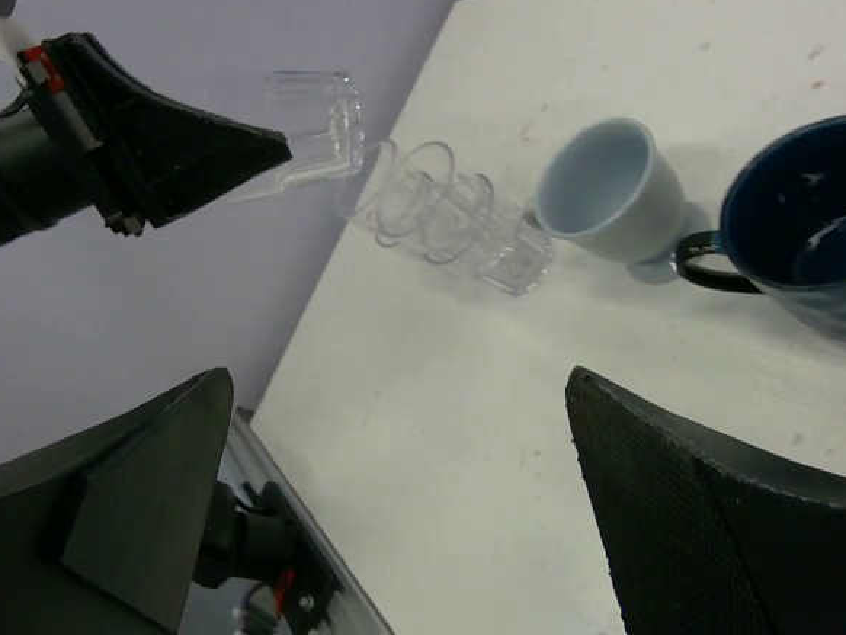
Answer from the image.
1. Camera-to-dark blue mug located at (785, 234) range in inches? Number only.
12.3
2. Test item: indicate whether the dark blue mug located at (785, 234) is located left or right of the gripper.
right
